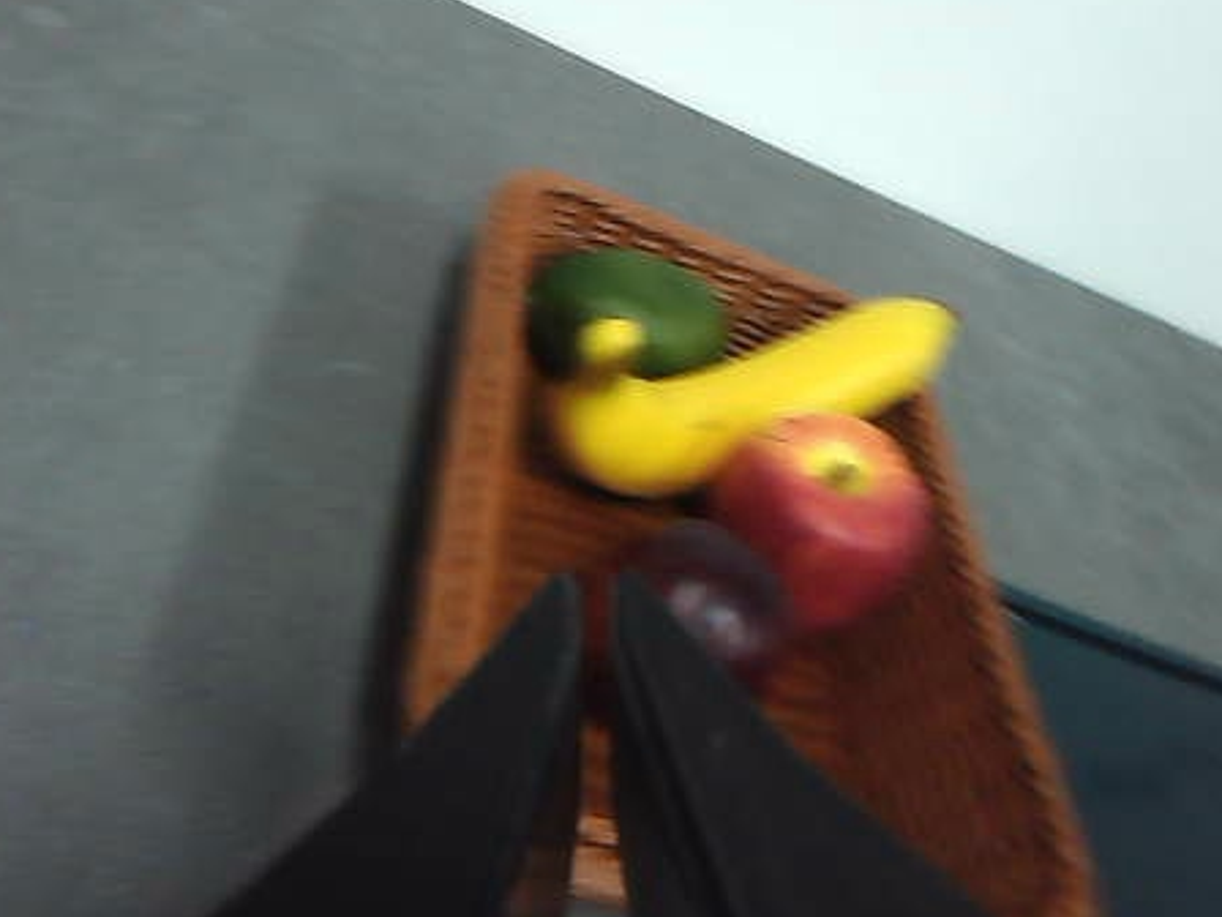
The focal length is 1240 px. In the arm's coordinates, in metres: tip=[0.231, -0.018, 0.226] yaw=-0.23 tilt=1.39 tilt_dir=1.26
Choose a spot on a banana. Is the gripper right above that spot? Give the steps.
Banana: at (754, 397)
Going straight down, the gripper lands: below the picture
Error right in the picture ≈ 0.121 m
Error up in the picture ≈ 0.274 m
Picture right, in the arm's axes = (cos(yaw), sin(yaw)) = (cos(-0.23), sin(-0.23)) = (0.974, -0.228)
Picture up, in the arm's axes = (-sin(yaw), cos(yaw)) = (0.228, 0.974)
Move = error right × picture right + error up × picture up = 0.121 × (0.974, -0.228) + 0.274 × (0.228, 0.974) = (0.180, 0.239) m
New position = tip + move = (0.231, -0.018) + (0.180, 0.239) = (0.411, 0.221) m
Distance to move = √(0.180² + 0.239²) = 0.299 m
Lined up (within 0.02 m)? 0.299 ≥ 0.02, so no
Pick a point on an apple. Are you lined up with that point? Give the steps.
Apple: at (827, 511)
Going straight down, the gripper lands: below the picture
Error right in the picture ≈ 0.136 m
Error up in the picture ≈ 0.210 m
Picture right, in the arm's axes = (cos(yaw), sin(yaw)) = (cos(-0.23), sin(-0.23)) = (0.974, -0.228)
Picture up, in the arm's axes = (-sin(yaw), cos(yaw)) = (0.228, 0.974)
Move = error right × picture right + error up × picture up = 0.136 × (0.974, -0.228) + 0.210 × (0.228, 0.974) = (0.180, 0.174) m
New position = tip + move = (0.231, -0.018) + (0.180, 0.174) = (0.411, 0.156) m
Distance to move = √(0.180² + 0.174²) = 0.250 m
Lined up (within 0.02 m)? 0.250 ≥ 0.02, so no
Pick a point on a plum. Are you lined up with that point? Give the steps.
Plum: at (718, 593)
Going straight down, the gripper lands: below the picture
Error right in the picture ≈ 0.095 m
Error up in the picture ≈ 0.163 m
Picture right, in the arm's axes = (cos(yaw), sin(yaw)) = (cos(-0.23), sin(-0.23)) = (0.974, -0.228)
Picture up, in the arm's axes = (-sin(yaw), cos(yaw)) = (0.228, 0.974)
Move = error right × picture right + error up × picture up = 0.095 × (0.974, -0.228) + 0.163 × (0.228, 0.974) = (0.130, 0.137) m
New position = tip + move = (0.231, -0.018) + (0.130, 0.137) = (0.361, 0.119) m
Distance to move = √(0.130² + 0.137²) = 0.189 m
Lined up (within 0.02 m)? 0.189 ≥ 0.02, so no
